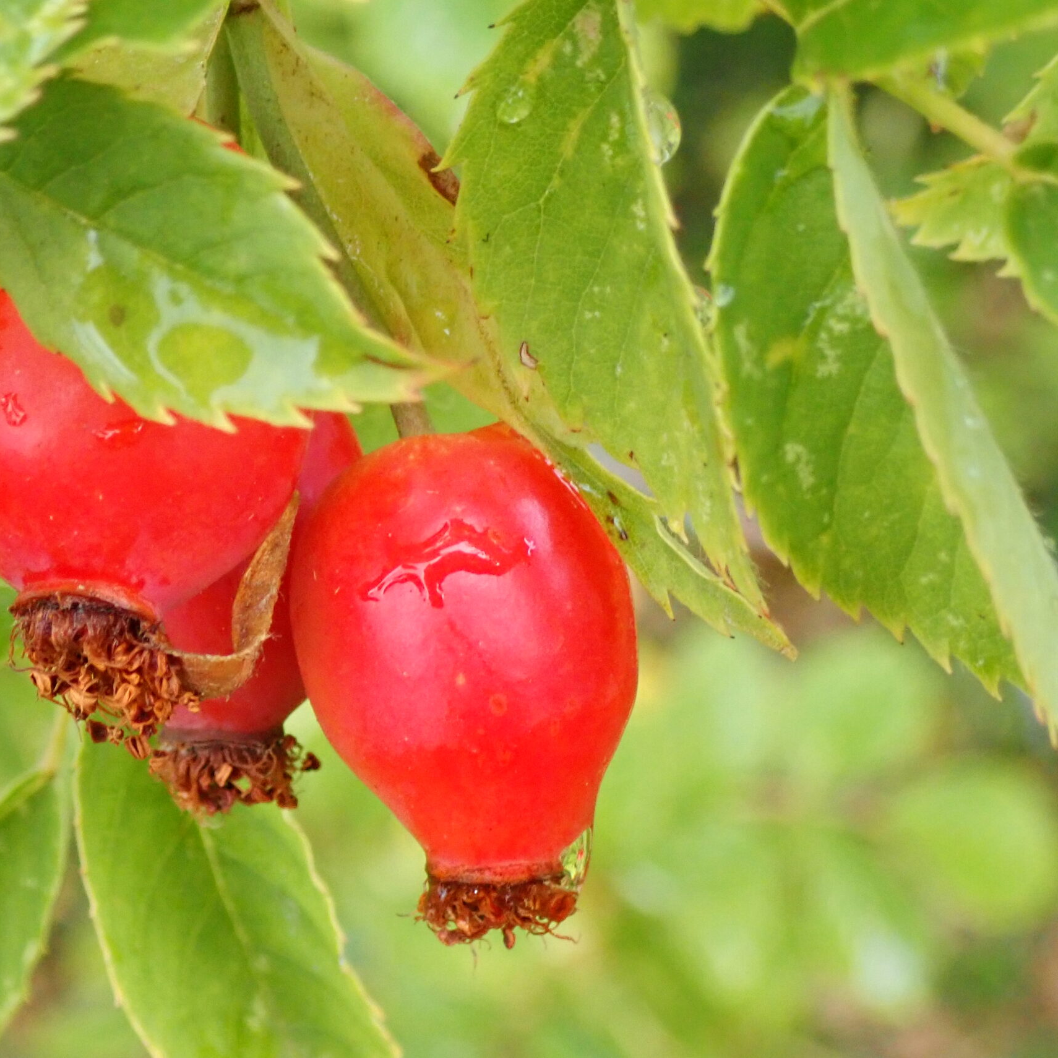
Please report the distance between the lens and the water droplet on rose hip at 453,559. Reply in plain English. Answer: Somewhere near 9.5 cm.
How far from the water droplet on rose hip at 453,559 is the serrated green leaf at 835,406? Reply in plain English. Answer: Estimated: 1.7 cm.
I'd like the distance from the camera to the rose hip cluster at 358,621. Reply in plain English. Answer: About 9.5 cm.
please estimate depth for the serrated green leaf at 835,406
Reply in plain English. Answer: Roughly 9.6 cm.
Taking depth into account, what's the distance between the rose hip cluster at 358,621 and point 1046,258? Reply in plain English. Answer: Approximately 3.6 cm.
